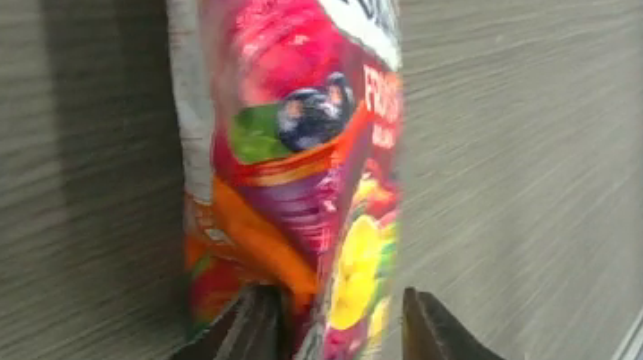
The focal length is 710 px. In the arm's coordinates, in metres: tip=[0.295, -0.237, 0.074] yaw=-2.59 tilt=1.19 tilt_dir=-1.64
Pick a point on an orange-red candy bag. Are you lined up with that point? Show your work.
Orange-red candy bag: at (283, 22)
Where the gripper would land if it went straight down: (331, 304)
Offset right in the picture ~ -0.018 m
Offset up in the picture ~ 0.056 m
Picture right, in the arm's axes = (cos(yaw), sin(yaw)) = (cos(-2.59), sin(-2.59)) = (-0.852, -0.524)
Picture up, in the arm's axes = (-sin(yaw), cos(yaw)) = (0.524, -0.852)
Move = offset right * picture right + offset up * picture up = -0.018 * (-0.852, -0.524) + 0.056 * (0.524, -0.852) = (0.045, -0.038) m
Goal = tip + move = (0.295, -0.237) + (0.045, -0.038) = (0.340, -0.275) m
Distance to move = sqrt(0.045**2 + (-0.038)**2) = 0.059 m
Lined up (within 0.02 m)? 0.059 >= 0.02, so no
